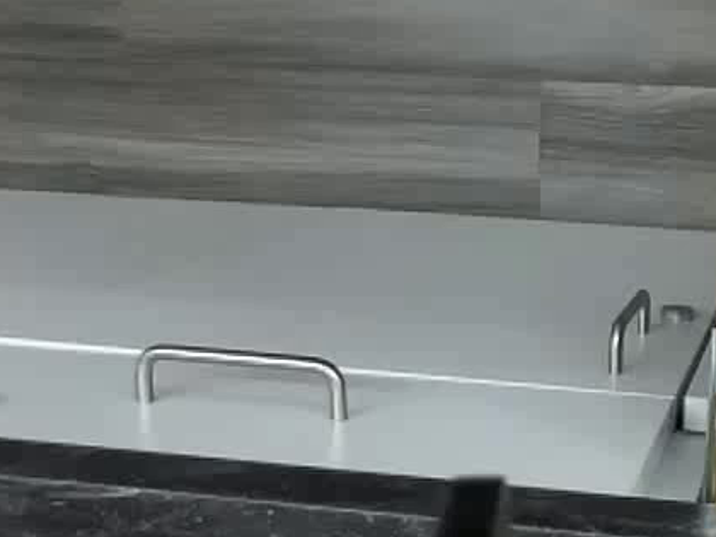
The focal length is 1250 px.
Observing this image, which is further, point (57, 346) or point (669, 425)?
point (57, 346)

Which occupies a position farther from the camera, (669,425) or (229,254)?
(229,254)

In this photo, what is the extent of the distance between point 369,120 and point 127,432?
0.755 meters

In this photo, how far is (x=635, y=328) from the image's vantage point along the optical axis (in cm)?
71.8

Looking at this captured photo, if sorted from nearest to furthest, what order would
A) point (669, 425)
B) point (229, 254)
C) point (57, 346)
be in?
point (669, 425) < point (57, 346) < point (229, 254)

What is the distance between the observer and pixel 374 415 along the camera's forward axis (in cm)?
61.8

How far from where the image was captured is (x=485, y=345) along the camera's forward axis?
71.4cm

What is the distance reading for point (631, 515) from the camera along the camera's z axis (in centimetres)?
45.4

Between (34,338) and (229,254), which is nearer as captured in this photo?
(34,338)

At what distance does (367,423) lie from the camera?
0.609 meters

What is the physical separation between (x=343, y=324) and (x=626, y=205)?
559mm

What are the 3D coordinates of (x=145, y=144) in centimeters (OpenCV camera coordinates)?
(-21.6, -12.8, 141.0)

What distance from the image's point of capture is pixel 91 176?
1436mm

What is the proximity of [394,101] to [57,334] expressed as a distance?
2.043 ft

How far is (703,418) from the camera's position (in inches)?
22.22

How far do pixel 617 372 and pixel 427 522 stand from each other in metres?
0.227

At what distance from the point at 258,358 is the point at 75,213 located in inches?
17.61

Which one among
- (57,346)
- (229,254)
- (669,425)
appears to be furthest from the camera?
(229,254)

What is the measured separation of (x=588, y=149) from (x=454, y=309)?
507mm

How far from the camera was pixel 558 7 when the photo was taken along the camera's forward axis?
1230 mm

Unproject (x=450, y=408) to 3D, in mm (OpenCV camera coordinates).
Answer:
(46, 69, 623)

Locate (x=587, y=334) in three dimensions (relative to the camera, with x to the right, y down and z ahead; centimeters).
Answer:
(13.4, 3.8, 72.6)

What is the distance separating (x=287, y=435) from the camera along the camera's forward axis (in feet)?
1.967
